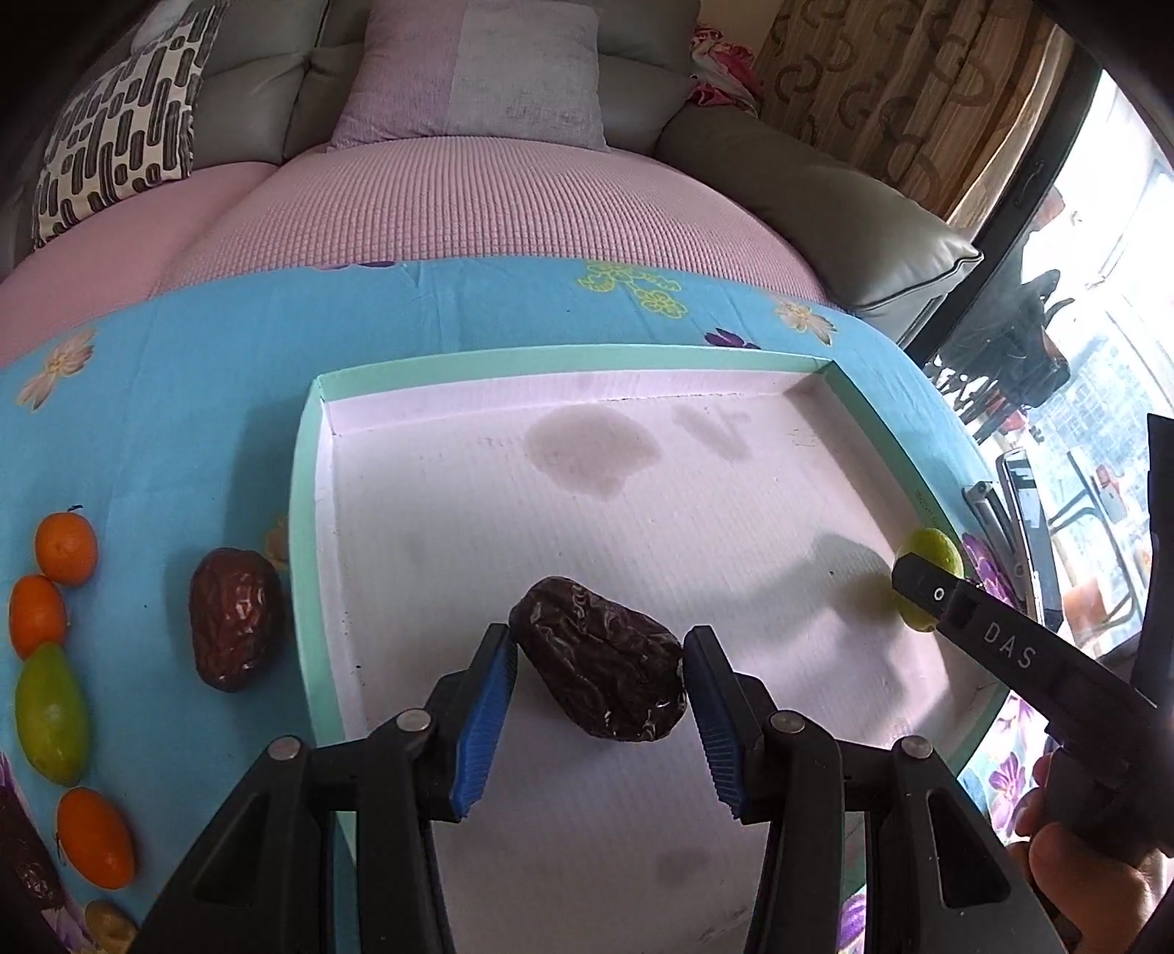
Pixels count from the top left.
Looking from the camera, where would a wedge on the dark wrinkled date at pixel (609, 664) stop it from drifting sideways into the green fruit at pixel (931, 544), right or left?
Right
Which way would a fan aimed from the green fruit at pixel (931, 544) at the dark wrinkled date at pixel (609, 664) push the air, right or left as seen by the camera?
Left
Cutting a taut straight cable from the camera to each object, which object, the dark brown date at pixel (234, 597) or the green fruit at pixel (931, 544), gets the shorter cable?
The dark brown date
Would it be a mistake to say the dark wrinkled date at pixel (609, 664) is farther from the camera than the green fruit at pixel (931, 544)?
Yes
